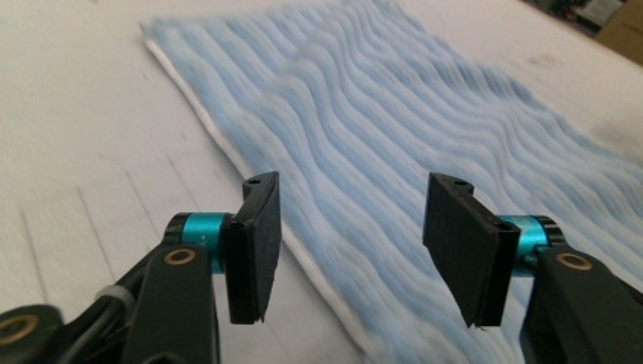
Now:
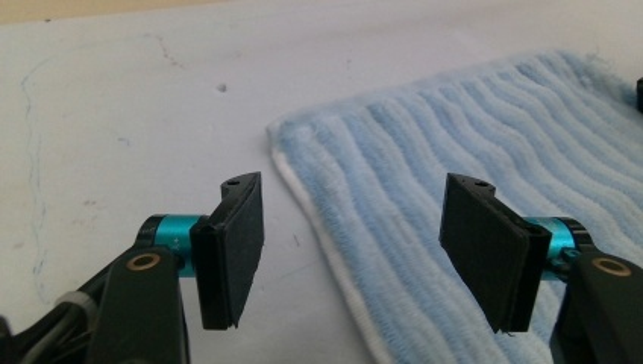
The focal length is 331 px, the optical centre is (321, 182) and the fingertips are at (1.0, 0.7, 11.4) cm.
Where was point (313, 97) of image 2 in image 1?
[177, 10]
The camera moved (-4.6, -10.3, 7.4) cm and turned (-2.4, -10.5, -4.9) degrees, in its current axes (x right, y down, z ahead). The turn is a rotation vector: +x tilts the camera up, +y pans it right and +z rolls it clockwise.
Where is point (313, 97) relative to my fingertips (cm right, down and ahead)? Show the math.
Same point in image 1: (177, 10)
Lens distortion: small
With the camera's turn undone = (177, 10) rotated by (2.4, 10.5, 4.9) degrees = (257, -7)
Shift in y = -7 − 97 = -104 px
Pixels from centre = -7 − 182 = -189 px
Depth = (focal length × move down − pixels from centre × move ahead) ÷ shift = (331 × (-10.3) − (-189) × 7.4) ÷ (-104) = (-3409.3 − (-1398.6)) ÷ (-104) = -2010.7 ÷ (-104) = 19.3 cm
Right of the camera = (x − centre x) × depth ÷ focal length = (313 − 321) × 19.3 ÷ 331 = -0.5 cm
Down from the camera = (y − centre y) × depth ÷ focal length = (97 − 182) × 19.3 ÷ 331 = -5.0 cm
Offset = (right, down, depth) − fingertips = (-0.5, -5.0, 19.3) − (1.0, 0.7, 11.4) = (-1.5, -5.7, 7.9) cm
Is that point where the fingertips would close? no
